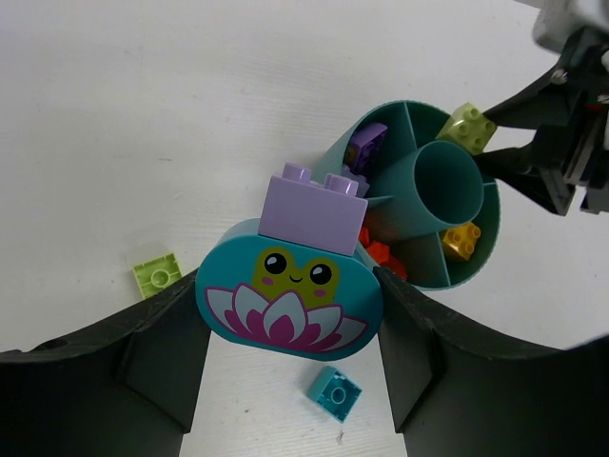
> I need to know: is the spot at pixel (455, 313) over 6 inches from the camera? Write 1 for yes and 0 for no.
0
> What distance is the spot at pixel (513, 254) from the camera at (inches)?
17.0 inches
> Of the spot at pixel (26, 197) and the spot at pixel (554, 21), is the latter farther from the camera? Write 1 for yes and 0 for no.
0
> Which has the lower depth value, the spot at pixel (588, 282) or the spot at pixel (280, 45)?
the spot at pixel (280, 45)
> Give an estimate of the distance between the spot at pixel (26, 197) and the spot at pixel (513, 254). Use inches.
18.8 inches
> How far does the spot at pixel (481, 66) lie from the point of view of this shot (inches)?
18.4 inches
> The spot at pixel (455, 313) and the spot at pixel (554, 21): distance (inches)?
4.7 inches
